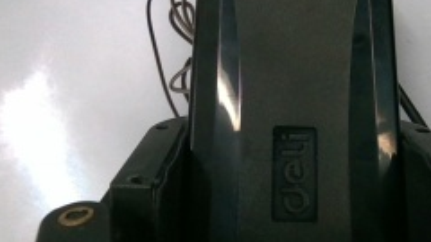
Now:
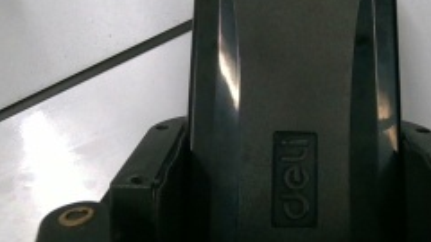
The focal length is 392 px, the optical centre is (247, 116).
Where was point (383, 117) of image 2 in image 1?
moved
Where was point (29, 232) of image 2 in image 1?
[47, 54]
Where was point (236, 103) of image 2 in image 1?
moved
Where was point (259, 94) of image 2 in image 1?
moved
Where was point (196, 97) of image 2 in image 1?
on the gripper
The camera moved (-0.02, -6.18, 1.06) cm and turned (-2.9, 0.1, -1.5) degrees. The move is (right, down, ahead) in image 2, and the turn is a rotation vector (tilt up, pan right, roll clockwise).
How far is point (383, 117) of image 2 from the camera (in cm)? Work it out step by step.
Same point in image 1: it moved, so can't triangulate
Depth by eye ≈ 7.8 cm
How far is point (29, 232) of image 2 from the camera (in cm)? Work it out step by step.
Same point in image 1: (47, 54)
Lens distortion: small
Without the rotation = (47, 54) rotated by (2.9, -0.1, 1.5) degrees = (46, 28)
Parallax in y = 28 − 232 = -204 px
Pixels from centre = 28 − 116 = -88 px
Depth = (focal length × move down − pixels from centre × move ahead) / parallax = (392 × (-6.18) − (-88) × 1.06) / (-204) = (-2422.56 − (-93.28)) / (-204) = -2329.28 / (-204) = 11.4 cm
